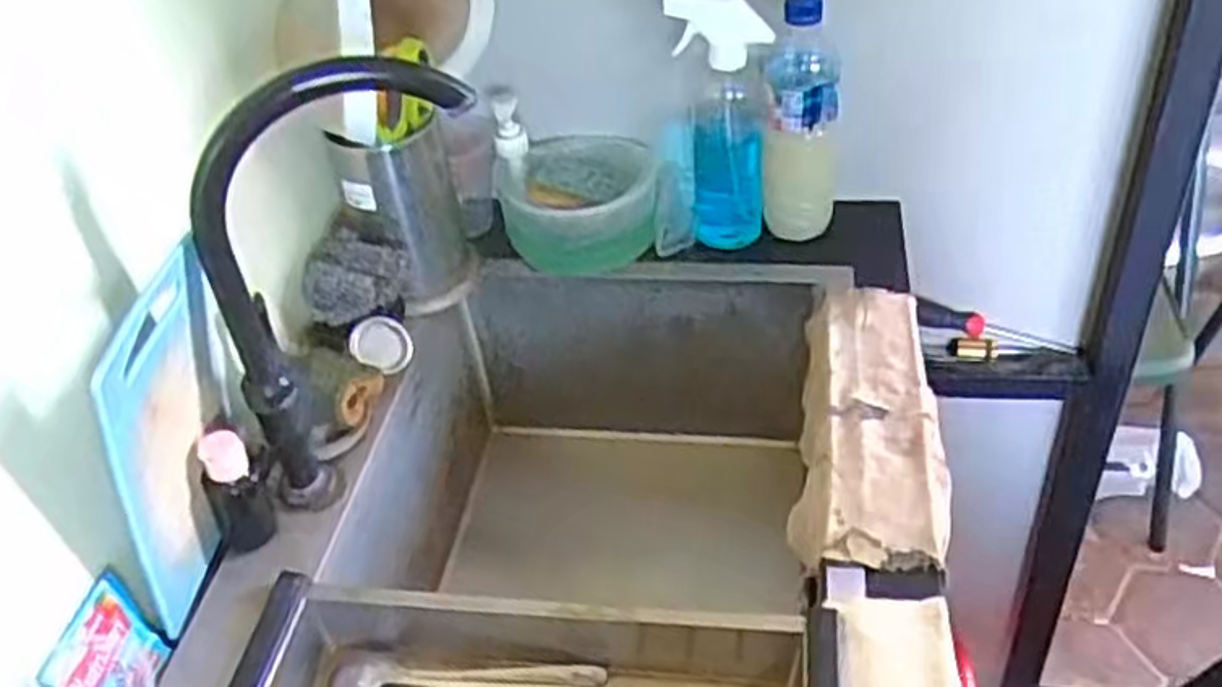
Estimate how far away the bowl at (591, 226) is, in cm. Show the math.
Edge pixels: (497, 197), (656, 197)
Actual size ≈ 14.9 cm
Apparent size = 656 − 497 = 159 px
Focal length ≈ 1040 px
Depth = focal length × actual size ÷ apparent size = 1040 × 14.9 ÷ 159 = 97.5 cm
